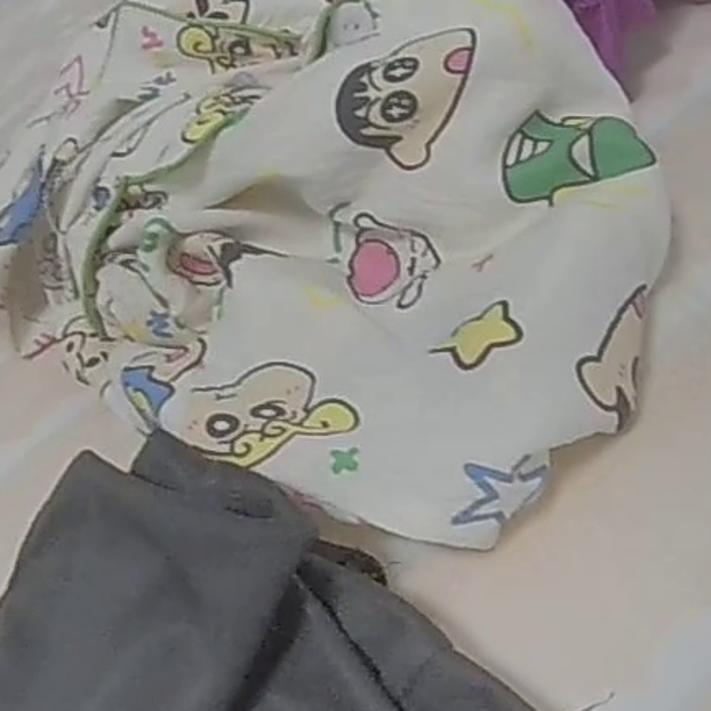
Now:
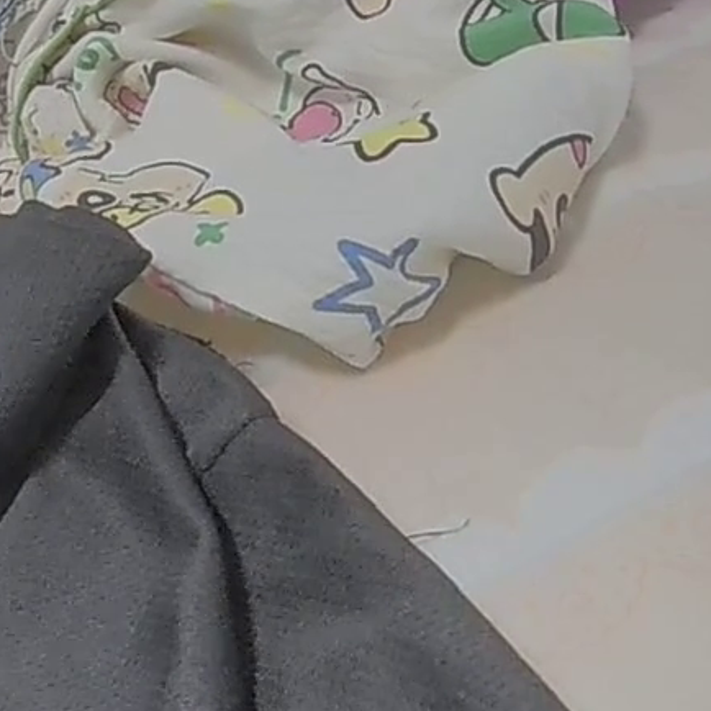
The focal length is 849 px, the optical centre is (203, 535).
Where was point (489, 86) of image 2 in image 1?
[545, 241]
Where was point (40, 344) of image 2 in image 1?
[250, 626]
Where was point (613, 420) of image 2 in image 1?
[710, 577]
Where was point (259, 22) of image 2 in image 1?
[308, 185]
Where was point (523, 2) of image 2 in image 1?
[552, 129]
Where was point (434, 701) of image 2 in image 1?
out of view
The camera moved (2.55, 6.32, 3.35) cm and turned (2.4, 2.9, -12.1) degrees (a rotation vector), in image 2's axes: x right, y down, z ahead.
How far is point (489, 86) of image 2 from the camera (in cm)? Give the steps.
In image 1: (545, 241)
Lens distortion: too large to triangulate
Estimated depth ≈ 18.5 cm
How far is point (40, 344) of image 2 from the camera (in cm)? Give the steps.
In image 1: (250, 626)
Lens distortion: small
With the camera's turn undone = (250, 626) rotated by (-2.4, -2.9, 12.1) degrees = (183, 665)
Shift in y = 665 - 344 = 321 px
Pixels from centre = 665 - 535 = 130 px
Depth = (focal length × move down - pixels from centre × move ahead) / shift = (849 × 6.32 - 130 × 3.35) / 321 = (5365.68 - 435.5) / 321 = 4930.18 / 321 = 15.4 cm
